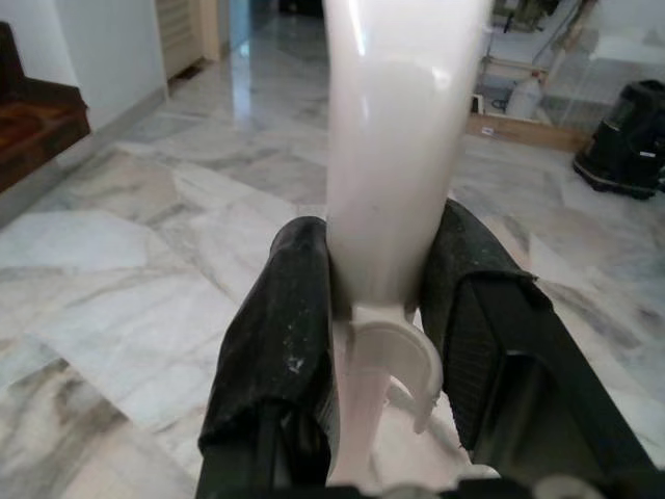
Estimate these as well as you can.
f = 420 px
Of the spot at <73, 403> and the spot at <384, 274>, the more distant from the viewpoint is the spot at <73, 403>.
The camera sees the spot at <530, 475> at a depth of ten centimetres.
The real-world distance between the spot at <73, 403> and the spot at <92, 297> is approximately twenty-eight centimetres.
The range from the camera to the spot at <92, 297> is one hundred one centimetres.
